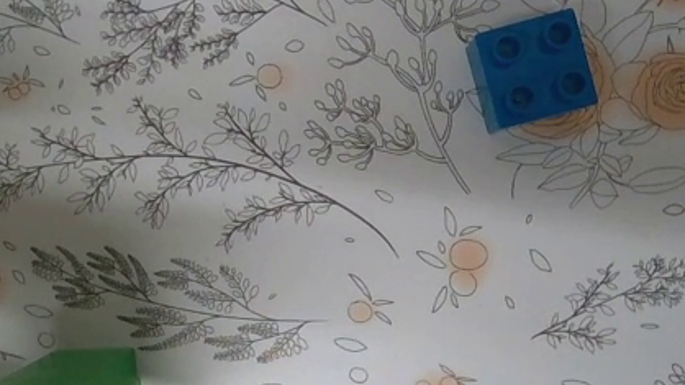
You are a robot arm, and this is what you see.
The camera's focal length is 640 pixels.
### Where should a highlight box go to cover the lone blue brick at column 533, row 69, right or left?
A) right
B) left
A

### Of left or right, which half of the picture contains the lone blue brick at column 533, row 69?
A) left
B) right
B

